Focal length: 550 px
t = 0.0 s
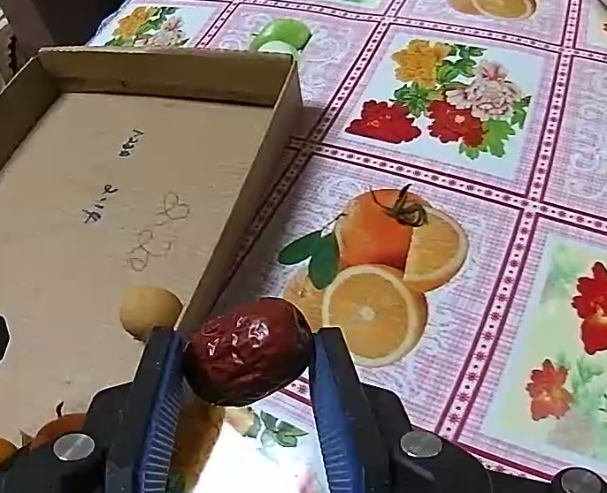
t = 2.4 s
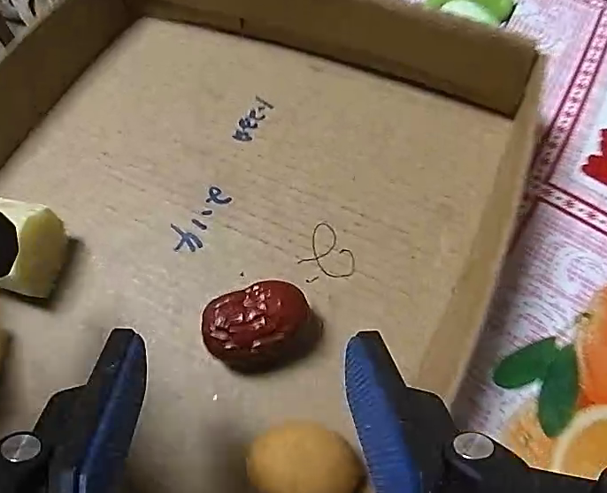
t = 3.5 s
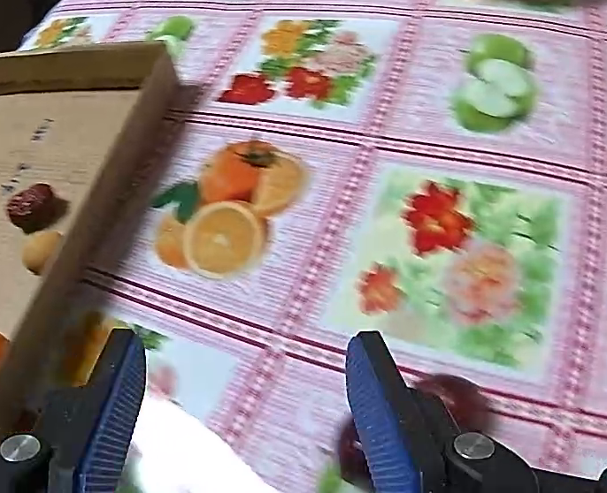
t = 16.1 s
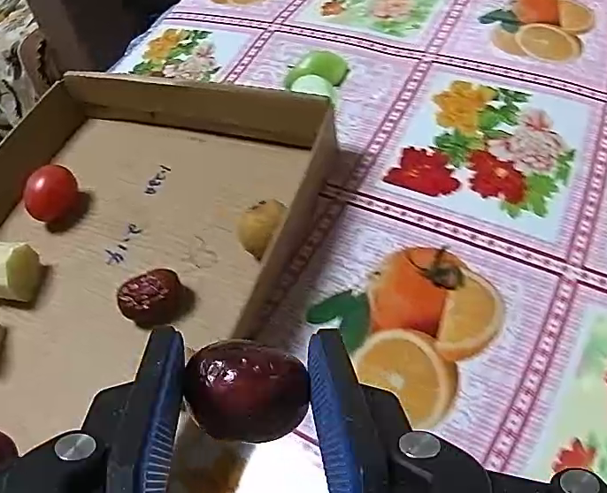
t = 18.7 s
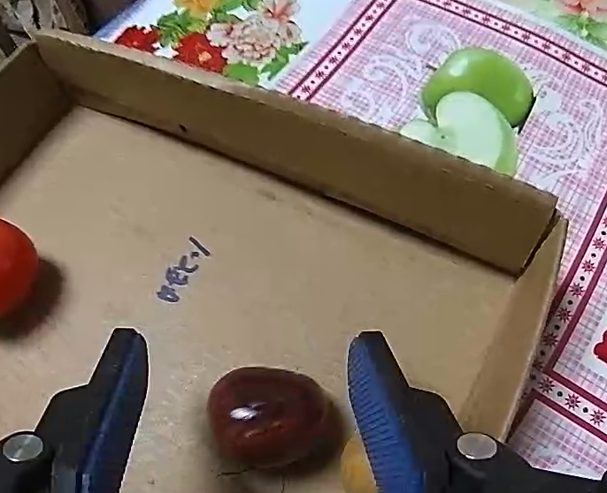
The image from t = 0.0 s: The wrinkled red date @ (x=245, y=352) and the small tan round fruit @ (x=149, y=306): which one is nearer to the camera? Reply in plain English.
Closer: the wrinkled red date
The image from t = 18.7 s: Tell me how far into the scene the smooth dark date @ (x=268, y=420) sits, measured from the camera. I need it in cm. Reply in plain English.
The smooth dark date @ (x=268, y=420) sits about 12.6 centimeters away.
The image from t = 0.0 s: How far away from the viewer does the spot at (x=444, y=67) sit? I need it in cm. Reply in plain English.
Depth: 31.0 centimeters.
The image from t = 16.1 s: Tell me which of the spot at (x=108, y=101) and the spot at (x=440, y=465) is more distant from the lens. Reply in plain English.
Probably the spot at (x=108, y=101).
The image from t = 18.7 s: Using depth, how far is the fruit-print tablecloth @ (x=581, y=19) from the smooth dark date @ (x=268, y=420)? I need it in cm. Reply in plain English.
Roughly 20.7 centimeters.
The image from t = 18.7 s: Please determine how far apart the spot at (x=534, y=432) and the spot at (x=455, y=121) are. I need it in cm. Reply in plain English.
It comes to 11.1 centimeters.
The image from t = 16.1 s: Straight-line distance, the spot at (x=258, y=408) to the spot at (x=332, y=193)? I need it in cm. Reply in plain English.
Looks like 18.6 centimeters.
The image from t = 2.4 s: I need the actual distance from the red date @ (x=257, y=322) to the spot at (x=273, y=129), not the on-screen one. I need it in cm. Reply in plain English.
8.6 centimeters or so.
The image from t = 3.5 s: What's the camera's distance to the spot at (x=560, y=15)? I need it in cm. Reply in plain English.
31.6 centimeters, roughly.
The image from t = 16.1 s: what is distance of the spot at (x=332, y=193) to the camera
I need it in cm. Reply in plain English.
Estimated at 28.9 centimeters.
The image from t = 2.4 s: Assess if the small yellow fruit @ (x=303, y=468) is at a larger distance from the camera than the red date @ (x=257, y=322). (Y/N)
N
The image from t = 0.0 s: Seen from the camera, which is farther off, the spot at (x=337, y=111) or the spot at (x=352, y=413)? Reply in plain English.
the spot at (x=337, y=111)
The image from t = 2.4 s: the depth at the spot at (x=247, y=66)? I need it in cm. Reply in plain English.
I'd estimate 22.6 centimeters.
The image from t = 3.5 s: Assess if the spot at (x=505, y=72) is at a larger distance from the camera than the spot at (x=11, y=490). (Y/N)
Y
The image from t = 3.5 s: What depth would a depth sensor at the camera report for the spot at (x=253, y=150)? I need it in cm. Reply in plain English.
Roughly 30.5 centimeters from the viewpoint.
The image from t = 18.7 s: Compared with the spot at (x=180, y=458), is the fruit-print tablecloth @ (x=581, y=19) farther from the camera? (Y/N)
Y
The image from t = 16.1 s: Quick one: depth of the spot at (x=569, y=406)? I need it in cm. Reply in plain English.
19.7 centimeters.
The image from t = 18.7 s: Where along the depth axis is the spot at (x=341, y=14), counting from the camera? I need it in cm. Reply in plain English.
About 22.6 centimeters from the camera.
